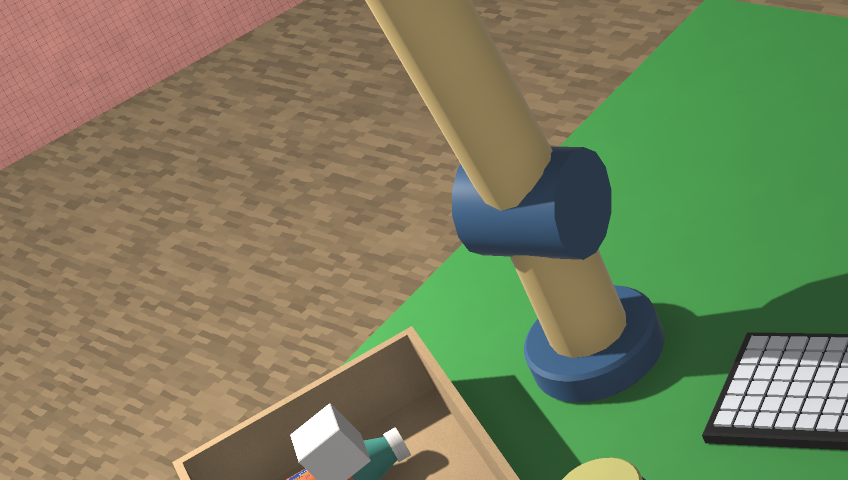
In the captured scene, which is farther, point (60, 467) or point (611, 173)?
point (60, 467)

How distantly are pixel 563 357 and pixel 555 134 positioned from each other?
6.922 ft

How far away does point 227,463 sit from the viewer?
202.6 centimetres

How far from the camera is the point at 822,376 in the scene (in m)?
1.86

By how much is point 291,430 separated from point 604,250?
368 millimetres

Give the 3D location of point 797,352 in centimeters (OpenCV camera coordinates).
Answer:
(33.1, 10.0, 189.7)

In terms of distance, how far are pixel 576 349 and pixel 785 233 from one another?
0.25 metres

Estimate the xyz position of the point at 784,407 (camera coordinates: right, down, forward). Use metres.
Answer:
(0.312, 0.145, 1.849)

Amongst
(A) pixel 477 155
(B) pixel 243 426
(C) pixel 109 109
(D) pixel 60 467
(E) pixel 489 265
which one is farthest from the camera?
(C) pixel 109 109

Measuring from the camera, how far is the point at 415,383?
2060mm

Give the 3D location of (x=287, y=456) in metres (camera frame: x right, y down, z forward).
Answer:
(-0.131, 0.207, 2.047)

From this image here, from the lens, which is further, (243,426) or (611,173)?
(611,173)

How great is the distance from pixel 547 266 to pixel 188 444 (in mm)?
1939

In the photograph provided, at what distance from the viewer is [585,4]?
4392 millimetres

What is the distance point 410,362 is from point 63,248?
2483mm

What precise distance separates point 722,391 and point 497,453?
0.698ft

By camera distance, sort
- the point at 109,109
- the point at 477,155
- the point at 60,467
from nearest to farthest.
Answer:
the point at 477,155 < the point at 60,467 < the point at 109,109

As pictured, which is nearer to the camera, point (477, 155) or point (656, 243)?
point (477, 155)

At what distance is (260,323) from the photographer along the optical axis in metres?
3.95

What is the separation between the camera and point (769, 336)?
1.93 metres

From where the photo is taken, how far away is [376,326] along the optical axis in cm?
380.8

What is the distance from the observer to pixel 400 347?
2.03 metres

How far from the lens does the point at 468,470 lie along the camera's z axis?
196.0 cm
